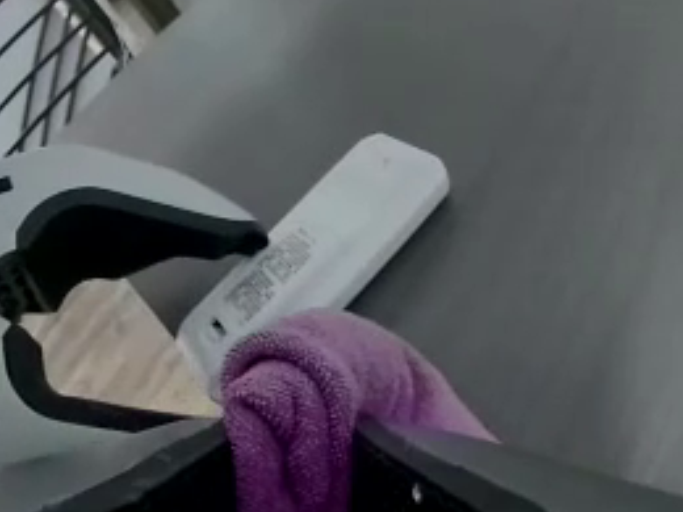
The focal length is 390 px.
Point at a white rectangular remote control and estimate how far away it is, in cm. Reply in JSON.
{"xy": [363, 211], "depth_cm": 15.4}
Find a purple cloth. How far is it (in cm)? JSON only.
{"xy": [298, 382], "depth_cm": 9.6}
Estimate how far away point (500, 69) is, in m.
0.189
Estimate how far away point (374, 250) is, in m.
0.144
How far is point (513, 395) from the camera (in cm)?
11.2
